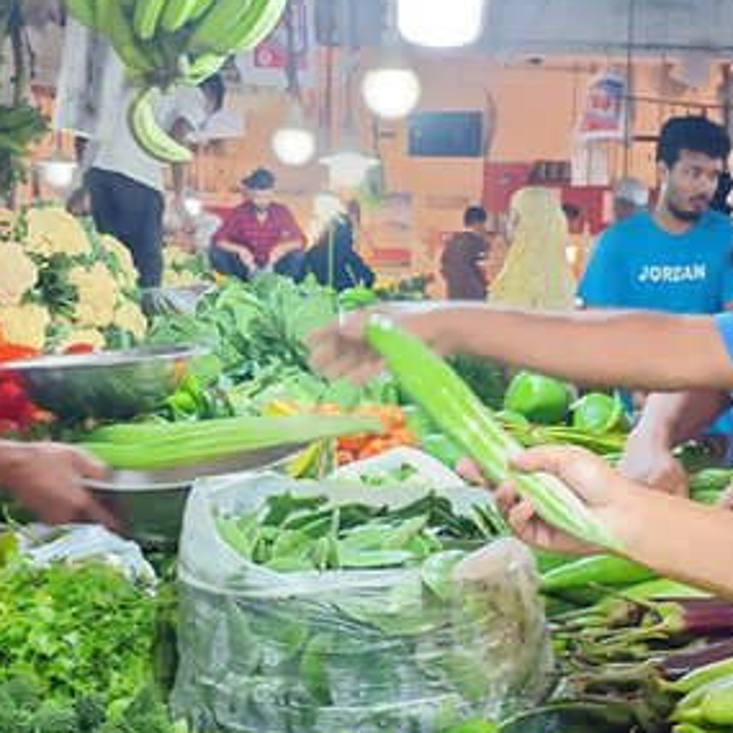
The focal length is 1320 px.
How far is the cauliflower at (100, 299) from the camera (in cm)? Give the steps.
Edge pixels: (96, 261), (96, 328)
Actual size ≈ 21.2 cm
Size in pixels = 328 − 261 = 67 px
Depth = focal length × actual size ÷ size in pixels = 1320 × 21.2 ÷ 67 = 417.7 cm
